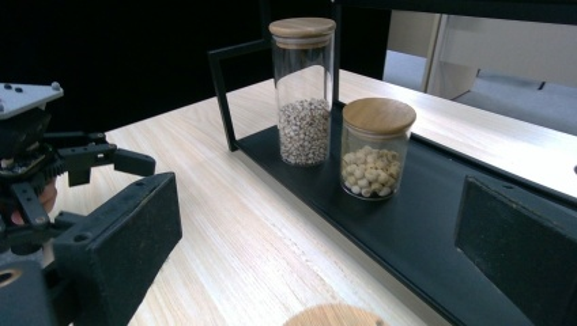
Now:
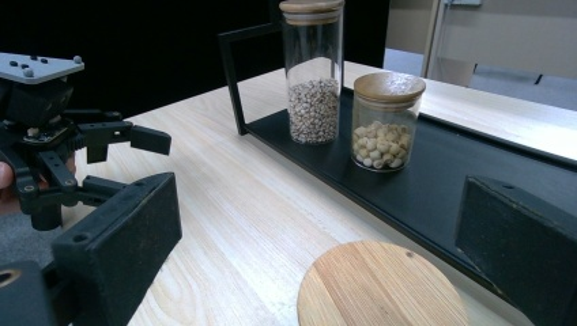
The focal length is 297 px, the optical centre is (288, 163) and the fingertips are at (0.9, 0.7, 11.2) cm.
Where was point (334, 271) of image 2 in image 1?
out of view
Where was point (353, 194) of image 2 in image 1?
[338, 226]
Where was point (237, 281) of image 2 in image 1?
[215, 319]
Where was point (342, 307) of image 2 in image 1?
out of view
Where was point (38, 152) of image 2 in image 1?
[11, 185]
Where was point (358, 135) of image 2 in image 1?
[347, 161]
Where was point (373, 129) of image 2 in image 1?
[363, 155]
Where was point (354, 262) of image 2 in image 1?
out of view
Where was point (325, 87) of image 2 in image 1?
[315, 110]
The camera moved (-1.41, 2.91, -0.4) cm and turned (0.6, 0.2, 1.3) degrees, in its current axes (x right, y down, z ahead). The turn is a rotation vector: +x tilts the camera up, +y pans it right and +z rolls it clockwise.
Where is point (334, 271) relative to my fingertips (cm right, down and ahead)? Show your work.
Match in image 1: out of view, so can't triangulate
Depth ≈ 11.3 cm
Right of the camera = (x - centre x) · depth / focal length = (334 - 288) · 11.3 / 297 = 1.8 cm
Down from the camera = (y - centre y) · depth / focal length = (271 - 163) · 11.3 / 297 = 4.1 cm
Offset = (right, down, depth) - fingertips = (1.8, 4.1, 11.3) - (0.9, 0.7, 11.2) = (0.9, 3.4, 0.1) cm
Between the fingers? no
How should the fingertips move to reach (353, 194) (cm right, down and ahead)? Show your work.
Match in image 1: (338, 226)
Lens distortion: small
With the camera's turn undone = (338, 226) rotated by (-0.6, -0.2, -1.3) degrees = (339, 228)
Shift in y = 228 - 194 = 34 px
Pixels from centre = 228 - 163 = 65 px
Depth = (focal length · move down - pixels from centre · move ahead) / shift = (297 · 2.91 - 65 · (-0.4)) / 34 = (864.27 - (-26)) / 34 = 890.27 / 34 = 26.2 cm
Right of the camera = (x - centre x) · depth / focal length = (353 - 288) · 26.2 / 297 = 5.7 cm
Down from the camera = (y - centre y) · depth / focal length = (194 - 163) · 26.2 / 297 = 2.7 cm
Offset = (right, down, depth) - fingertips = (5.7, 2.7, 26.2) - (0.9, 0.7, 11.2) = (4.8, 2.0, 15.0) cm
Between the fingers? no
